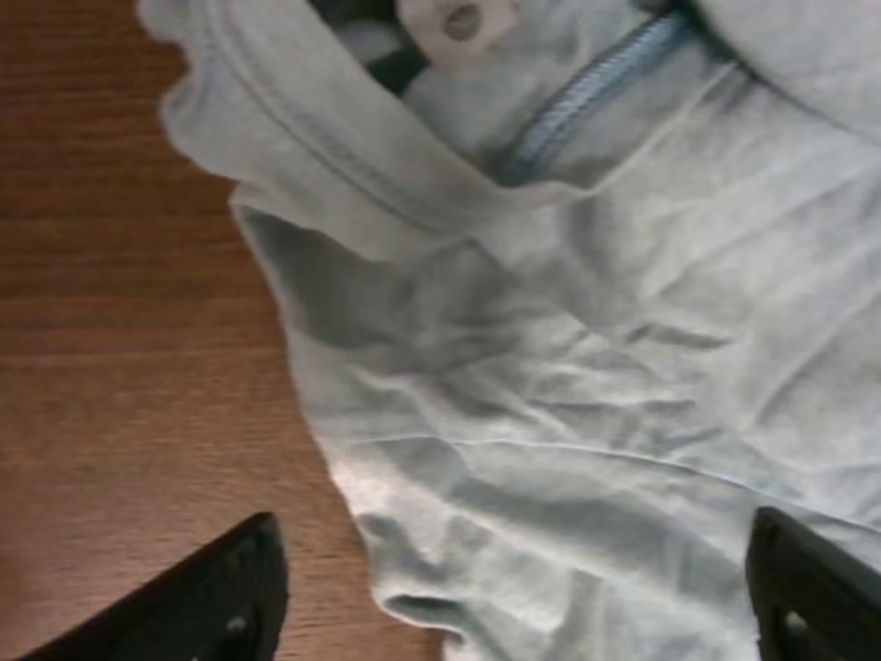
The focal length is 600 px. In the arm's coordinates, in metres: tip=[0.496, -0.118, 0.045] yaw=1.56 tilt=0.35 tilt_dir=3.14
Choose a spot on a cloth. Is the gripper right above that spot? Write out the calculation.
Cloth: at (766, 314)
Where the gripper would land: (517, 447)
Offset right in the picture ≈ 0.059 m
Offset up in the picture ≈ 0.033 m
Picture right, in the arm's axes = (cos(yaw), sin(yaw)) = (cos(1.56), sin(1.56)) = (0.011, 1.000)
Picture up, in the arm's axes = (-sin(yaw), cos(yaw)) = (-1.000, 0.011)
Move = offset right * picture right + offset up * picture up = 0.059 * (0.011, 1.000) + 0.033 * (-1.000, 0.011) = (-0.032, 0.059) m
Target = tip + move = (0.496, -0.118) + (-0.032, 0.059) = (0.464, -0.059) m
Distance to move = sqrt((-0.032)^2 + 0.059^2) = 0.067 m
Lined up (within 0.02 m)? 0.067 >= 0.02, so no
